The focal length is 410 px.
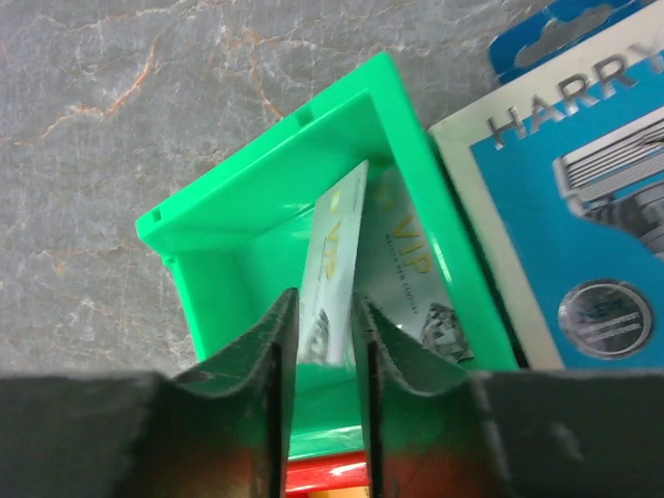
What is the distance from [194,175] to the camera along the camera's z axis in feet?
0.947

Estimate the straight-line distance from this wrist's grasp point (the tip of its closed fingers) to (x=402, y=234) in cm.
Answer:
5.6

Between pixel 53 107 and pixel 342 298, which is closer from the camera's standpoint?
pixel 342 298

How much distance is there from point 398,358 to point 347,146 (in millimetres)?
105

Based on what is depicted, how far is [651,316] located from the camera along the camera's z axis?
0.448ft

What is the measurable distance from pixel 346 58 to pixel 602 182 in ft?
0.481

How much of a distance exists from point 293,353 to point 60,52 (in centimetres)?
41.0

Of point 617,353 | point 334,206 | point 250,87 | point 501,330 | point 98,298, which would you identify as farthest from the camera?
point 98,298

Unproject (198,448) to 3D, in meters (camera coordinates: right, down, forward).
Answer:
(-0.015, 0.023, 0.047)

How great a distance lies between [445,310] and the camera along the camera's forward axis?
176mm

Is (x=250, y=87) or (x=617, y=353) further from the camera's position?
(x=250, y=87)

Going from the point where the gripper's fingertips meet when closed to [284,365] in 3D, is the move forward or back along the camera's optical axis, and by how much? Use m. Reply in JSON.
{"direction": "back", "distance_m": 0.046}

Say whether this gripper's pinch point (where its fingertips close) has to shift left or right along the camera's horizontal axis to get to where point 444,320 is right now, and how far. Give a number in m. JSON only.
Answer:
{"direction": "right", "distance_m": 0.052}

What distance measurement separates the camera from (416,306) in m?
0.183

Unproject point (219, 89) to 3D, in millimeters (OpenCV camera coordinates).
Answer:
(-75, -109, 275)

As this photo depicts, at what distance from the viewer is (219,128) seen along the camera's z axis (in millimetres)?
275

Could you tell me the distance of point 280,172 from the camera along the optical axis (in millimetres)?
175

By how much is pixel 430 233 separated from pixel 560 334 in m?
0.070

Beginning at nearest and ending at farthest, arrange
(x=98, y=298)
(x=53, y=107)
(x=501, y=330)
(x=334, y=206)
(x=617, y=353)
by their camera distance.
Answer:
1. (x=501, y=330)
2. (x=617, y=353)
3. (x=334, y=206)
4. (x=98, y=298)
5. (x=53, y=107)

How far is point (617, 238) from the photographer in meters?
0.141

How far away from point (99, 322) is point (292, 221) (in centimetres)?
22.9

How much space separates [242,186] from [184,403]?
143 millimetres

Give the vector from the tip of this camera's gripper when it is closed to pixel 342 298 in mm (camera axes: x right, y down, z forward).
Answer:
(7, 1, 8)

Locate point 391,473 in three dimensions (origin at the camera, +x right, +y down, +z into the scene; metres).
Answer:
(0.011, 0.040, 0.072)

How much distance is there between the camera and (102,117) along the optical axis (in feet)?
1.132

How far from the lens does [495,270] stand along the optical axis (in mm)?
160

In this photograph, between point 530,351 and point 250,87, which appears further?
point 250,87
